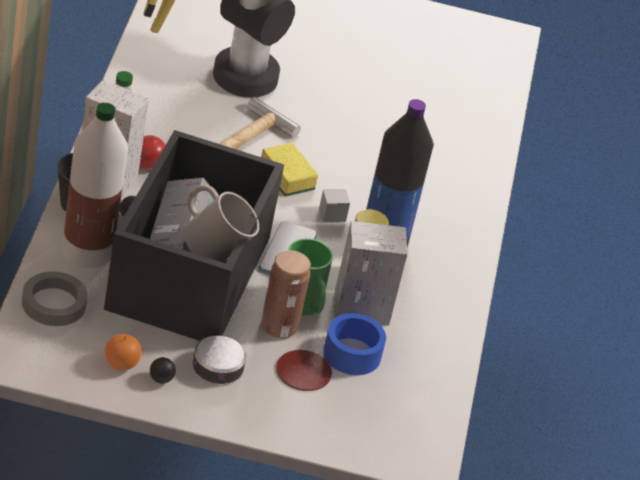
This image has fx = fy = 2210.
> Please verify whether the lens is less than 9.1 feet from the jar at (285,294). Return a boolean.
False
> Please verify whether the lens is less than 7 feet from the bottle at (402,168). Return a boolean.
False
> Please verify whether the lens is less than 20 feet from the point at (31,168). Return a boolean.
True
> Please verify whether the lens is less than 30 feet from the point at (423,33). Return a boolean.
True
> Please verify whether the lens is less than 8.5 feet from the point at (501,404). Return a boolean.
False
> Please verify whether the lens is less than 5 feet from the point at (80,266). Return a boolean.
False
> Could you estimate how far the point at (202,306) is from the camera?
About 11.8 feet
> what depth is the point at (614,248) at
About 17.1 feet
